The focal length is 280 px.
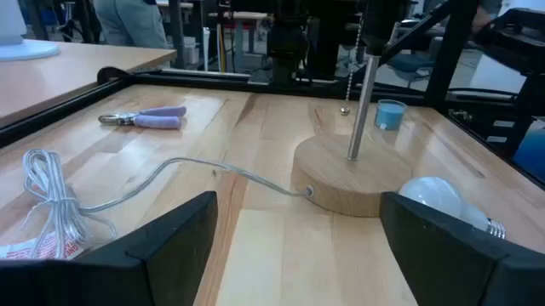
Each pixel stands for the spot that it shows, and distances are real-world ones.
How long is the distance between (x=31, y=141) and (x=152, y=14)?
177.7 centimetres

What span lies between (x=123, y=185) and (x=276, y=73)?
1.446ft

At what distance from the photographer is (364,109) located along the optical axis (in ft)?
0.991

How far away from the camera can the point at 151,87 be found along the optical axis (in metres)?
0.649

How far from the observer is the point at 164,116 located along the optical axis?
0.449 metres

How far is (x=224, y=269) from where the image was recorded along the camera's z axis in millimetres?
224

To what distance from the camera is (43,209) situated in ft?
0.886

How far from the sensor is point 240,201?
30.3 centimetres

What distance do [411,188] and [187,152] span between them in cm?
28.6

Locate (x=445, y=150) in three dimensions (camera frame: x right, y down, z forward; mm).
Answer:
(279, -9, 447)

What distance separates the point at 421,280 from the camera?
8.1cm

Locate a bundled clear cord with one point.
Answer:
(59, 199)

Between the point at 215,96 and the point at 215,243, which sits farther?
the point at 215,96

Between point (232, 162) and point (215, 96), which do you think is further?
point (215, 96)

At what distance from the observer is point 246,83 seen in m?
0.656

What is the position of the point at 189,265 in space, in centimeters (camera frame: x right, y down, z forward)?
(-2.5, 3.2, 8.0)

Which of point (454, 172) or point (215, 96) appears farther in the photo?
point (215, 96)

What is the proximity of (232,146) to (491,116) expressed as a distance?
0.595 m
